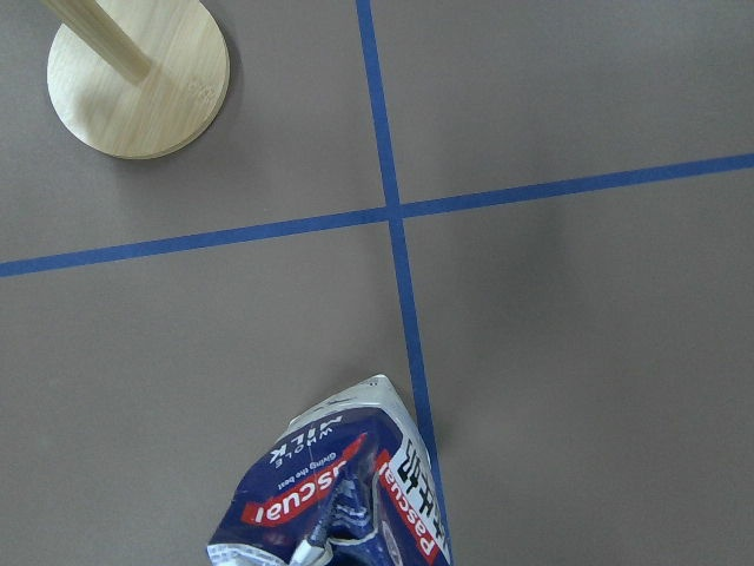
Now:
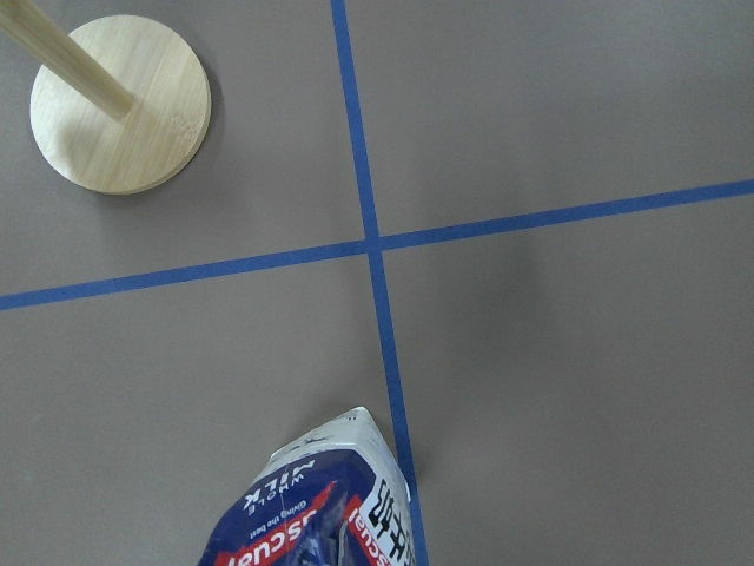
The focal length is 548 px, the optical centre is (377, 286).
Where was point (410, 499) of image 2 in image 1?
[431, 467]
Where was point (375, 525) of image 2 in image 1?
[404, 480]
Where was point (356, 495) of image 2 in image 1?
[385, 450]
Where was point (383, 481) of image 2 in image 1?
[409, 441]
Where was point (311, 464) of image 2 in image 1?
[339, 419]
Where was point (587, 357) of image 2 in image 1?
[610, 327]
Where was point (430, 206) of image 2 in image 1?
[452, 173]
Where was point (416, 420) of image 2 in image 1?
[436, 389]
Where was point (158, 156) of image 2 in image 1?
[177, 120]
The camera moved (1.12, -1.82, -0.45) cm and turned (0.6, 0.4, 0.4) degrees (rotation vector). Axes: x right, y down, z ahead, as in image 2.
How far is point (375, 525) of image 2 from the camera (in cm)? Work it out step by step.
In image 1: (404, 480)
Lens distortion: small
With the camera's turn undone = (404, 480) rotated by (-0.6, -0.4, -0.4) degrees = (402, 486)
Parallax in y = 486 - 525 = -39 px
Pixels from centre = 486 - 286 = 200 px
Depth = (focal length * move down - pixels from centre * move ahead) / parallax = (548 * (-1.82) - 200 * (-0.45)) / (-39) = (-997.36 - (-90)) / (-39) = -907.36 / (-39) = 23.3 cm
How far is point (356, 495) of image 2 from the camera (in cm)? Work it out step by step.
In image 1: (385, 450)
Lens distortion: small
With the camera's turn undone = (385, 450) rotated by (-0.6, -0.4, -0.4) degrees = (382, 456)
Parallax in y = 456 - 495 = -39 px
Pixels from centre = 456 - 286 = 170 px
Depth = (focal length * move down - pixels from centre * move ahead) / parallax = (548 * (-1.82) - 170 * (-0.45)) / (-39) = (-997.36 - (-76.5)) / (-39) = -920.86 / (-39) = 23.6 cm
